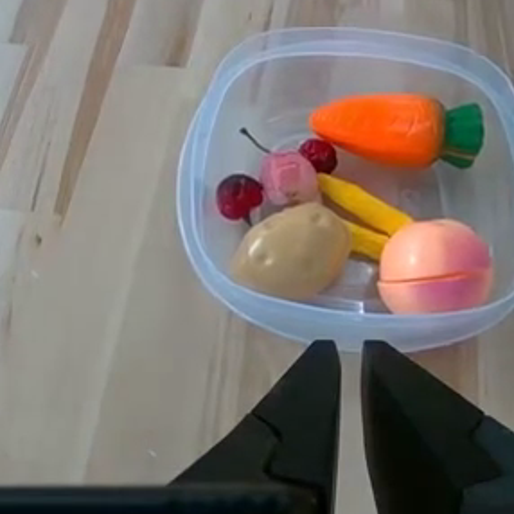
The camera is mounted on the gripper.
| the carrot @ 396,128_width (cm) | 3.7 |
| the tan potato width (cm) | 4.7 |
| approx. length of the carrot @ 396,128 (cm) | 9.1 |
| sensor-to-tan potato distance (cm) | 27.1 |
